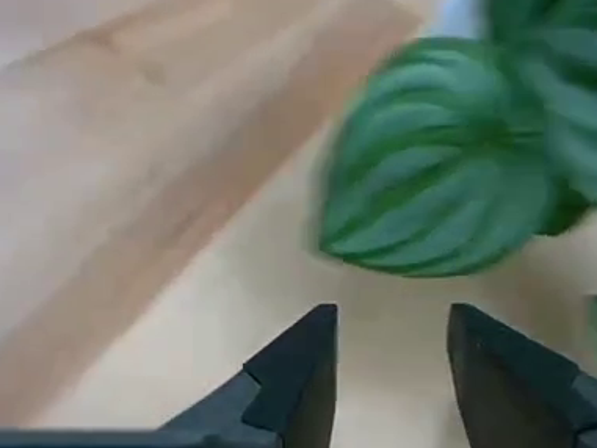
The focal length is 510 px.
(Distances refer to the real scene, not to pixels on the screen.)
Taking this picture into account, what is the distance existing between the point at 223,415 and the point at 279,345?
0.023m

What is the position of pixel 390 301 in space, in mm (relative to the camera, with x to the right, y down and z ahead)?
(32, 27, 174)

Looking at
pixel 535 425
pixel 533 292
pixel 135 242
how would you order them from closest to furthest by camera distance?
pixel 535 425
pixel 135 242
pixel 533 292

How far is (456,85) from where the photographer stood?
0.384 feet

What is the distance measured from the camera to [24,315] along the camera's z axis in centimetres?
13.9

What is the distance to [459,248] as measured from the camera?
124 mm

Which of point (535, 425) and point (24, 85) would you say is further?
point (24, 85)

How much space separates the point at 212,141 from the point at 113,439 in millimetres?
162

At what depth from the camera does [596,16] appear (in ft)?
0.383

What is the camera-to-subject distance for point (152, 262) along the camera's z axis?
157 millimetres

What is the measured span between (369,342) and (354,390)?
17 mm

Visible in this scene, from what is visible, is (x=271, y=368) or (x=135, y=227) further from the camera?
(x=135, y=227)

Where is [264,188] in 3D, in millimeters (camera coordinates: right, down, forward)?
(-12, -13, 186)

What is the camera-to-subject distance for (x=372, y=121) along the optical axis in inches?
4.77

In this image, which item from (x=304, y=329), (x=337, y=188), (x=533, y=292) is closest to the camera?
(x=304, y=329)

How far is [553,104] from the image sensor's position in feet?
0.389

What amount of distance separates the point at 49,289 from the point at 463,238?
0.112 m

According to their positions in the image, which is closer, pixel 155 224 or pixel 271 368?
pixel 271 368

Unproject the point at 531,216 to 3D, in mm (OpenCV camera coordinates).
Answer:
(59, -2, 123)

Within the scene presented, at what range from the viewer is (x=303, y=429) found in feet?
0.217

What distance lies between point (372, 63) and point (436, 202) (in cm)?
14.7

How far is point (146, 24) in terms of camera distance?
0.712ft
